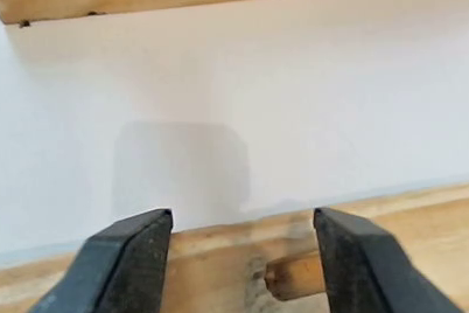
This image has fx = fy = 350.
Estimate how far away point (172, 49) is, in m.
0.142
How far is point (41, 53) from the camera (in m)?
0.135
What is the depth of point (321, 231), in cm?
9.2
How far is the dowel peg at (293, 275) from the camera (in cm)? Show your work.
Actual size ≈ 1.3 cm
Endpoints: (289, 255), (298, 297)
Apparent size = √((298 - 289)² + (297 - 255)²) = 43 px
Distance from the camera = focal length × actual size / apparent size = 350 × 1.3 / 43 = 10.6 cm
